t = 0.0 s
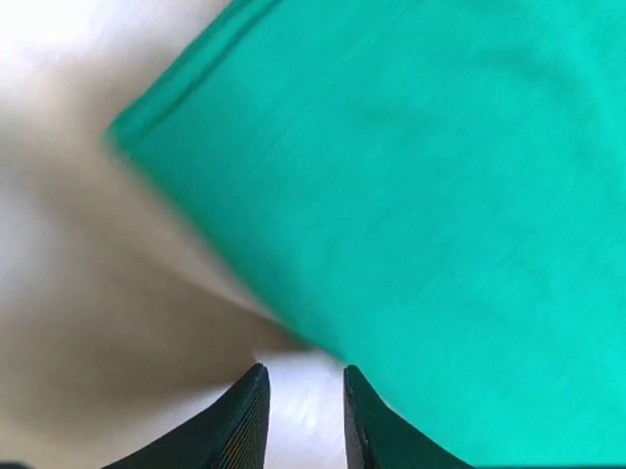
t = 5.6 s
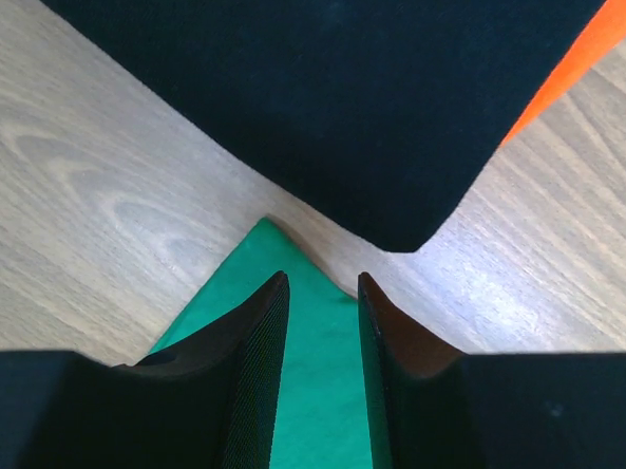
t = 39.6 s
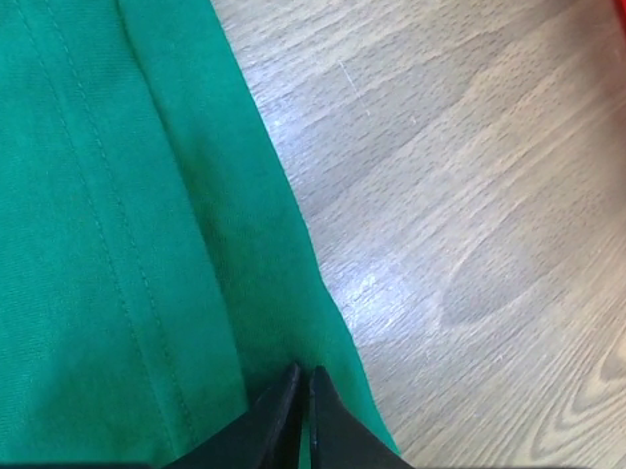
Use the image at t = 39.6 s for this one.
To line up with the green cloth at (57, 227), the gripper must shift left.
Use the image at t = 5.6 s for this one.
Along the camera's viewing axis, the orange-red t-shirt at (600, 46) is 13.6 centimetres out.
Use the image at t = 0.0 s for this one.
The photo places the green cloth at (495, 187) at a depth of 16.4 centimetres.
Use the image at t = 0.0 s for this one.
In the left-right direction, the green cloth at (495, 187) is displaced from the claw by 6.0 centimetres right.
